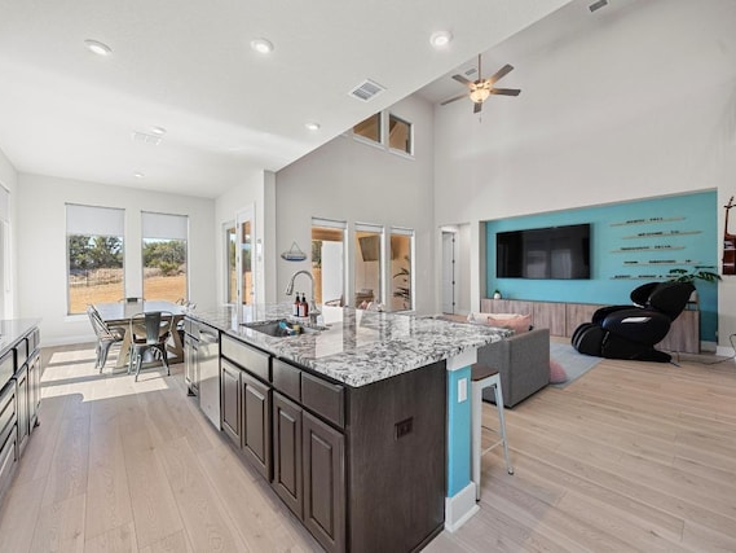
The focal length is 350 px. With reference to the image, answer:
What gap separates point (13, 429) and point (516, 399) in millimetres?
3735

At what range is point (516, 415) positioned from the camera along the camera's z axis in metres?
3.04

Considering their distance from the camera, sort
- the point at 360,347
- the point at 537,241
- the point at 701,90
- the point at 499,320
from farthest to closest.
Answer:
1. the point at 537,241
2. the point at 701,90
3. the point at 499,320
4. the point at 360,347

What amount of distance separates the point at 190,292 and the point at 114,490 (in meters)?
5.78

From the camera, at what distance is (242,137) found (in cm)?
418

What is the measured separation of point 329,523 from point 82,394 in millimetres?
3606

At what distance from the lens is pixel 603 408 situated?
10.4 ft

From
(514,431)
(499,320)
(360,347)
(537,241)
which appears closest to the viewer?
(360,347)

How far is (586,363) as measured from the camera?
15.1 feet

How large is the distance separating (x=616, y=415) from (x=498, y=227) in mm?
5374

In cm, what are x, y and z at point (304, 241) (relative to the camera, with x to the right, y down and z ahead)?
(-115, -63, 637)

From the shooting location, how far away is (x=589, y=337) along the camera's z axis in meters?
4.96

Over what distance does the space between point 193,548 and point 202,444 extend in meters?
1.07

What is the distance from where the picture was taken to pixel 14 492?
6.79ft

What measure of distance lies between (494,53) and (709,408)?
264 inches

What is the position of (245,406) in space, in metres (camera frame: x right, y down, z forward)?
(-0.76, 0.81, 2.18)

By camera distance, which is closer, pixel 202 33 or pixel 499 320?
pixel 202 33

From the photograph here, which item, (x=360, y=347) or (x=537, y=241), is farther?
(x=537, y=241)

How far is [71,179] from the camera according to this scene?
6.08 m

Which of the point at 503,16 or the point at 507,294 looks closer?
the point at 503,16

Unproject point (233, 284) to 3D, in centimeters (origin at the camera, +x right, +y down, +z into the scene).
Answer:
(-272, 16, 710)

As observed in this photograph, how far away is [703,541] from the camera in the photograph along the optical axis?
5.31ft

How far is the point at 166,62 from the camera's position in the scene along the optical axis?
8.82 ft
